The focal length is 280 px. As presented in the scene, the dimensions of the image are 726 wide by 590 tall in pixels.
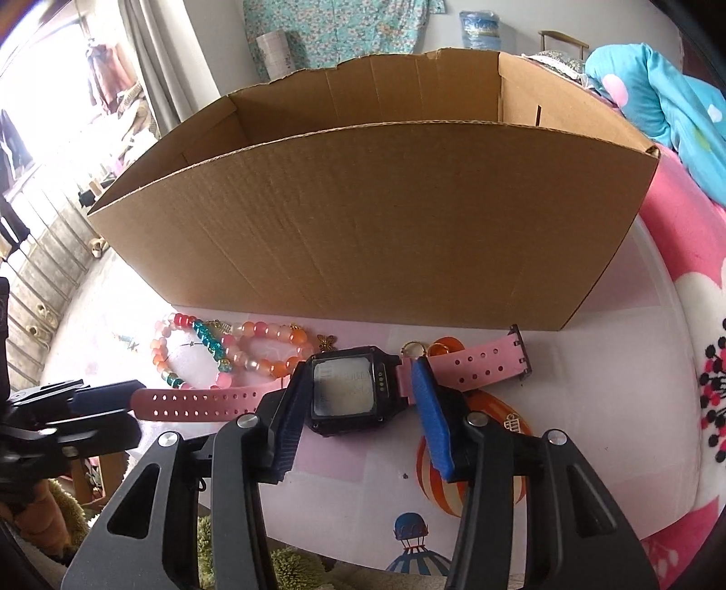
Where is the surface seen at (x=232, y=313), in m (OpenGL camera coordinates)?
(-0.092, -0.010, -0.186)

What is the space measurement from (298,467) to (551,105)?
9.71 inches

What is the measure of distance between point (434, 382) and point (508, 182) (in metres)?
0.072

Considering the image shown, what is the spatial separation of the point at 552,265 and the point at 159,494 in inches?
5.73

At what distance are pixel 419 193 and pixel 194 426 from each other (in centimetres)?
17.7

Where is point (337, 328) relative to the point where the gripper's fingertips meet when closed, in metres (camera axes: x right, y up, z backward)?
(-0.014, 0.020, -0.033)

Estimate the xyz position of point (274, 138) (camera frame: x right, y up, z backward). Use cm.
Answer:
(-10.3, 19.6, -28.6)

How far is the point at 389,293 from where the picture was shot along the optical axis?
128 mm

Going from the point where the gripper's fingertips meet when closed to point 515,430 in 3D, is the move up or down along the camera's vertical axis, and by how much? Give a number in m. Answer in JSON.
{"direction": "down", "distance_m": 0.025}

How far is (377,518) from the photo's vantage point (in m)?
0.099

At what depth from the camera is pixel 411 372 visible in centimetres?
12.6

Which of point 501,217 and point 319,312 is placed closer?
point 501,217

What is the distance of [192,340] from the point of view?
0.591ft

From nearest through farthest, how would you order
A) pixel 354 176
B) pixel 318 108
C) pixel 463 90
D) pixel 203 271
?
1. pixel 354 176
2. pixel 203 271
3. pixel 463 90
4. pixel 318 108

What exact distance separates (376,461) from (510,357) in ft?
0.259

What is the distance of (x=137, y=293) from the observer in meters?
0.233

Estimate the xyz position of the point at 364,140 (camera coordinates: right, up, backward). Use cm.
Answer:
(0.1, 4.1, -6.3)

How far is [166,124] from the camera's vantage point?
3.770ft

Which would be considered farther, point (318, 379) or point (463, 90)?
point (463, 90)

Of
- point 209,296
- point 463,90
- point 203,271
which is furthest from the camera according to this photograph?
point 463,90

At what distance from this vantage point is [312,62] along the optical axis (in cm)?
140.6

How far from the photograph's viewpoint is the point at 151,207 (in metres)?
0.098

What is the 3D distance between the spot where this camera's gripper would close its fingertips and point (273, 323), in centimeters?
7.0

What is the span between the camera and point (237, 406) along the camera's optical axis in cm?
13.2

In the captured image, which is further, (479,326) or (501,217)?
(479,326)

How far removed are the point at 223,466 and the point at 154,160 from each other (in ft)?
0.783

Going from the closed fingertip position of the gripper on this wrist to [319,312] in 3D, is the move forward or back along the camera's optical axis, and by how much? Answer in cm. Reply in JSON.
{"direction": "forward", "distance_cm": 3.0}
